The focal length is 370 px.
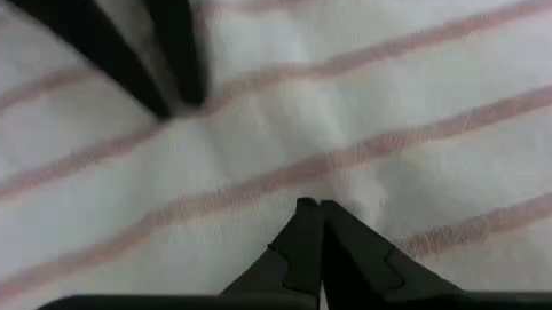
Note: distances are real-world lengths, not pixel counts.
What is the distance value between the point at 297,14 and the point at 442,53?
0.054 metres

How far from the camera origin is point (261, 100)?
126mm

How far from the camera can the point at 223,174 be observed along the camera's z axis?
4.90 inches

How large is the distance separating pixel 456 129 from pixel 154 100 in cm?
10.1

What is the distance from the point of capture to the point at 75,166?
0.133 m

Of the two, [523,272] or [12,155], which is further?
[12,155]

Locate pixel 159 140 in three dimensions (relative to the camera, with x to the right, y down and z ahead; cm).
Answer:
(-4.0, -0.5, 13.0)

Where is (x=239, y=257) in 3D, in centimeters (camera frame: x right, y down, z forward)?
(-1.1, 3.3, 11.8)

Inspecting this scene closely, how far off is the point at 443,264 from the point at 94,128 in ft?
0.412

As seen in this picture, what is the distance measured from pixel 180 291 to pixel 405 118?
0.301 ft

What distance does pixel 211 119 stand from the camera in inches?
5.07

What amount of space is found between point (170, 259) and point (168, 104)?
53 millimetres

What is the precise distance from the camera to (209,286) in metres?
0.118

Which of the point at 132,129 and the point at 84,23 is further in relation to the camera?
the point at 132,129

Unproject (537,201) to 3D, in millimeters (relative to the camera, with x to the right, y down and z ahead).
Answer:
(82, 15, 112)

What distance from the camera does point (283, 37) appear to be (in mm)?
133

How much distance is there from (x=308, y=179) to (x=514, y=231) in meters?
0.066

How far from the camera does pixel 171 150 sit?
0.422 feet

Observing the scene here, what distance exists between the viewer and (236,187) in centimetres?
12.3

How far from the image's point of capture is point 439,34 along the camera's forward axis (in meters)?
0.128
